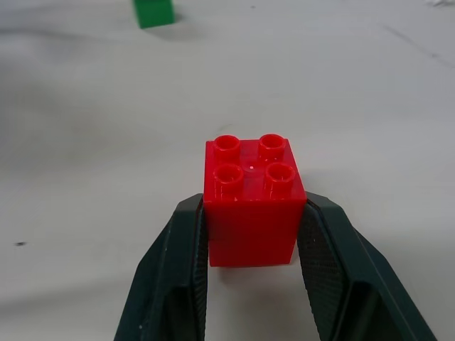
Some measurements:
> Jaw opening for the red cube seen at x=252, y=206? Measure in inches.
about 1.1 in
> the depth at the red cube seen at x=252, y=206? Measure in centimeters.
about 8.1 cm
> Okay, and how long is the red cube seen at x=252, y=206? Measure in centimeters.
about 4.4 cm
